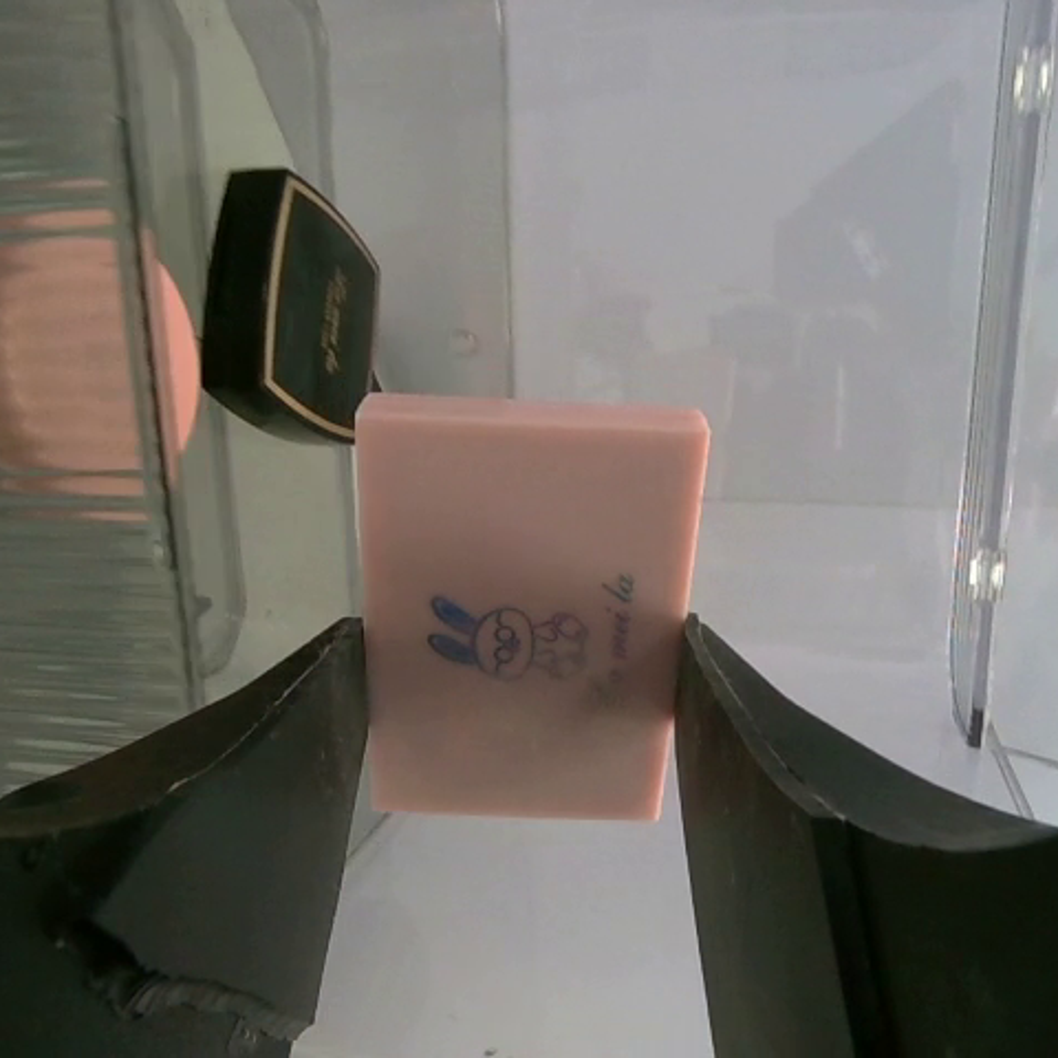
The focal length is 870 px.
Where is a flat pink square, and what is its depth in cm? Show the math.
Location: (532, 519)
Edges: (364, 601), (683, 617)
Apparent span = sqrt((683 - 364)^2 + (617 - 601)^2) = 319 px
True span: about 5.0 cm
Depth = focal length * true span / apparent span = 870 * 5.0 / 319 = 13.6 cm
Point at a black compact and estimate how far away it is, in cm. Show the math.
Location: (292, 309)
Edges: (280, 438), (300, 176)
Apparent span = sqrt((300 - 280)^2 + (438 - 176)^2) = 263 px
True span: about 7.3 cm
Depth = focal length * true span / apparent span = 870 * 7.3 / 263 = 24.1 cm
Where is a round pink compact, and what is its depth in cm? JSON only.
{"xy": [65, 364], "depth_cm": 14.5}
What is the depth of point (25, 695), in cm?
16.0
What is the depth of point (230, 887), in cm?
8.3
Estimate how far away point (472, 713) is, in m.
0.14
